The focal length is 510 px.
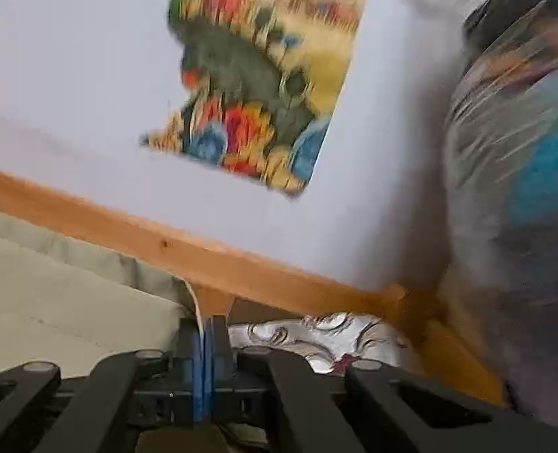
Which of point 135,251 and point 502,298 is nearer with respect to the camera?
point 502,298

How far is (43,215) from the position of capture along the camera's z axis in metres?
0.589

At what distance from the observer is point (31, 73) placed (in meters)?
0.619

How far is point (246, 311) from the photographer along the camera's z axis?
64.6cm

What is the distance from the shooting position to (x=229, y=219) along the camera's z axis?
0.691 m

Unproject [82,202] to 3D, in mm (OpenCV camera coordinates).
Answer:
(-245, -29, 595)

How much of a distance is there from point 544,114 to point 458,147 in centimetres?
13.3

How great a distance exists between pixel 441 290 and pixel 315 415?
65.8cm

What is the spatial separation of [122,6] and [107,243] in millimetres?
325

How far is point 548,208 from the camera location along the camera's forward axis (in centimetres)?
33.0

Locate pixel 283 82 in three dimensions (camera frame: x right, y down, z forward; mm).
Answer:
(8, -193, 663)

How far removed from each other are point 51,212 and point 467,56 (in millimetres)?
557

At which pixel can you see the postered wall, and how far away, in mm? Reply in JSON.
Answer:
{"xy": [72, 21], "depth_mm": 614}

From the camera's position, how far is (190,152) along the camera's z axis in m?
0.668

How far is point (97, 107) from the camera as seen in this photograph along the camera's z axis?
0.641 metres

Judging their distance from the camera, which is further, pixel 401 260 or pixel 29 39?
pixel 401 260

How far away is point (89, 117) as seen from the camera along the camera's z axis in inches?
25.29

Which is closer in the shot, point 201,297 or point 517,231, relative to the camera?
point 517,231
